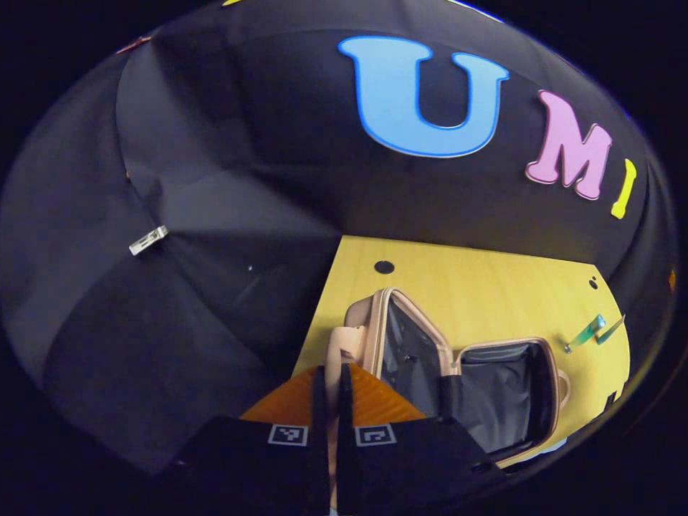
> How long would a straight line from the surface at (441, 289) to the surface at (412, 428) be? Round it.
18 in.
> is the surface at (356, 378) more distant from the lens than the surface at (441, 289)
Nope.
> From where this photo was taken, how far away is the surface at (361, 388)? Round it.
4 in.
